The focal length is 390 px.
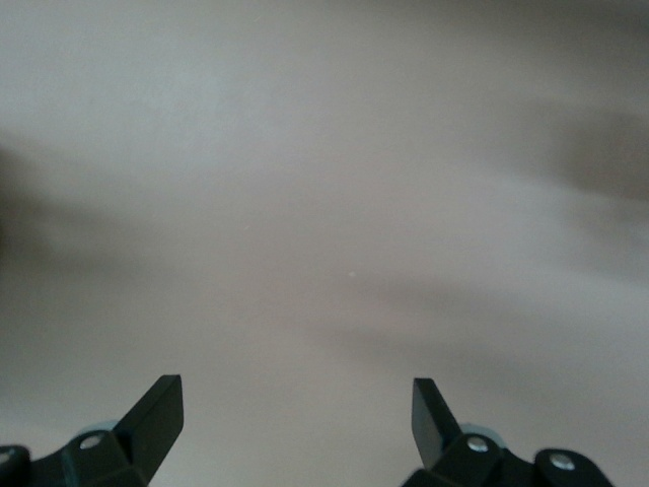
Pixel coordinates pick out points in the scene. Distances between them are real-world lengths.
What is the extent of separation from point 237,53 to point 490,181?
34.7cm

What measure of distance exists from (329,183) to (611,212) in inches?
14.02

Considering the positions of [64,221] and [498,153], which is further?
[64,221]

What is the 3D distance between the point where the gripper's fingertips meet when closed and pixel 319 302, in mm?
355

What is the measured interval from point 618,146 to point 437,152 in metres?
0.219

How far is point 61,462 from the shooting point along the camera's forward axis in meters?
0.103

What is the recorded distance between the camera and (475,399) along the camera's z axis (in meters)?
0.531

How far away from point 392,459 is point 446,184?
387 millimetres

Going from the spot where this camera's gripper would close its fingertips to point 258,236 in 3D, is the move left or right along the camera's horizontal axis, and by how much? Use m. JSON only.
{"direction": "left", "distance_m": 0.078}

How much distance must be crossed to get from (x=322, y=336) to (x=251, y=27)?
39.7cm

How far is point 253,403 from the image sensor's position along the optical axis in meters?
0.544

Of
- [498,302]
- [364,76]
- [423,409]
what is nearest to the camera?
[423,409]

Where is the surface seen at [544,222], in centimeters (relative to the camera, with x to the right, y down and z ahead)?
(27.3, -2.8, 49.1)

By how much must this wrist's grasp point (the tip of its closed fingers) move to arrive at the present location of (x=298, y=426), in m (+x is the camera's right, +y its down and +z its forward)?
(-0.029, 0.194, 0.383)

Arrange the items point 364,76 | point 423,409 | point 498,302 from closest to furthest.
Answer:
point 423,409, point 364,76, point 498,302

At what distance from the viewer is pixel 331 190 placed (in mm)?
495

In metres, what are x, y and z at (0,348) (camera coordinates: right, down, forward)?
(-0.458, 0.145, 0.546)

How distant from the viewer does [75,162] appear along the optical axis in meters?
0.502

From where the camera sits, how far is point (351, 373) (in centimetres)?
53.2

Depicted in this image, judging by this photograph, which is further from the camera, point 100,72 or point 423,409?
point 100,72

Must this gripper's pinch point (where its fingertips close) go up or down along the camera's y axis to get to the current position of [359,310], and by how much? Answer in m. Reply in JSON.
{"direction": "down", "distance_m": 0.027}

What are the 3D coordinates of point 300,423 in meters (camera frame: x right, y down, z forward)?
(-0.037, 0.250, 0.547)

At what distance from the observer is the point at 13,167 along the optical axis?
506mm

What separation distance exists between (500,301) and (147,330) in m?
0.474

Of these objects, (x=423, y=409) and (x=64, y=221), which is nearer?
(x=423, y=409)

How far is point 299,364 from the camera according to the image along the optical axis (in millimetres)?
533

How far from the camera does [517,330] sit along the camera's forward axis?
1.686 ft
